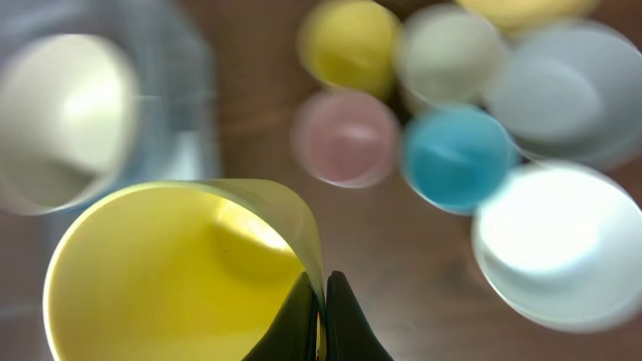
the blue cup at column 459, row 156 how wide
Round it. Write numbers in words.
Eight centimetres
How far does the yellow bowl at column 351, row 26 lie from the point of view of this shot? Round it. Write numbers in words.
Twenty-eight centimetres
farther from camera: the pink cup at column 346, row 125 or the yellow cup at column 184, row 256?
The pink cup
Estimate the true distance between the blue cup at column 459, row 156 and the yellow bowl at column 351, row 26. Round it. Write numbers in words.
Fifteen centimetres
